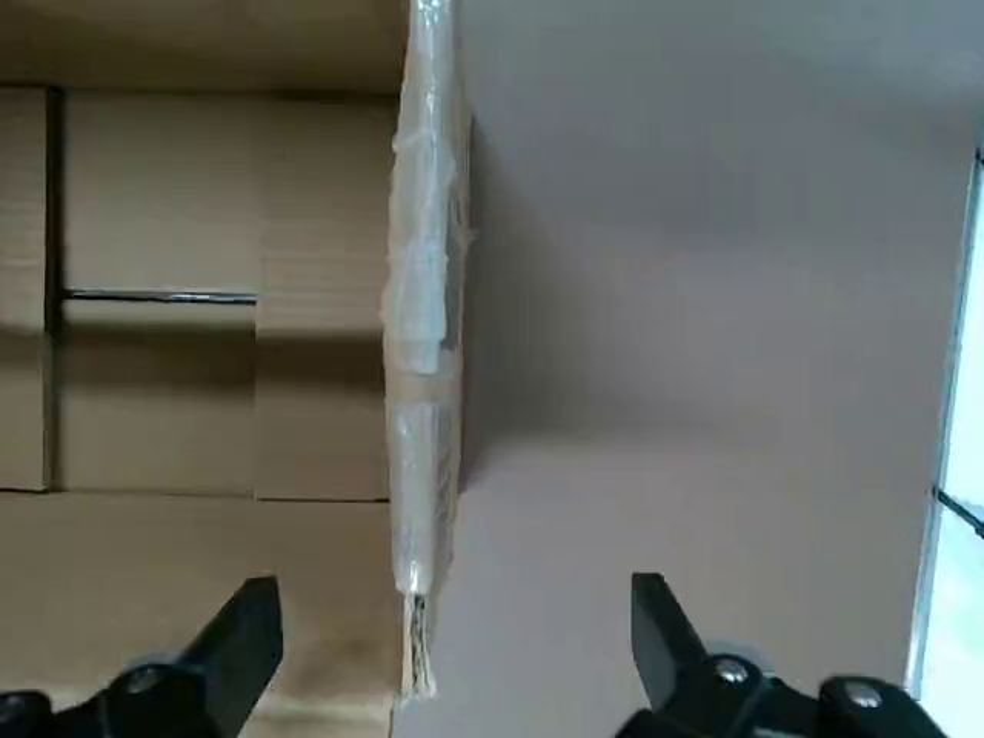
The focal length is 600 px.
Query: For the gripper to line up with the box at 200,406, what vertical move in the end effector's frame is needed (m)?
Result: Up 0.013 m
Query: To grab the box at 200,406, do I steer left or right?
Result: Left
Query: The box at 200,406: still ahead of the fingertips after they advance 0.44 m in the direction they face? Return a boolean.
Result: False
